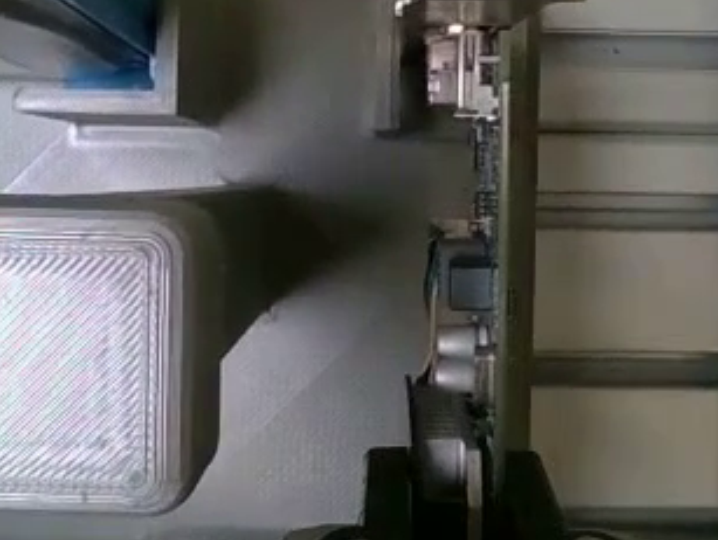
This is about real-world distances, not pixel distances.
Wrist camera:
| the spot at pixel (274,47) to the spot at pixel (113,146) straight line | 4.5 cm. |
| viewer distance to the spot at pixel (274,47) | 21.8 cm. |
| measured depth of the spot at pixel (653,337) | 22.8 cm. |
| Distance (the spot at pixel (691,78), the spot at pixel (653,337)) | 6.5 cm. |
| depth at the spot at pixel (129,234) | 8.3 cm. |
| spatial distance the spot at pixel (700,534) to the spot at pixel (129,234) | 19.5 cm. |
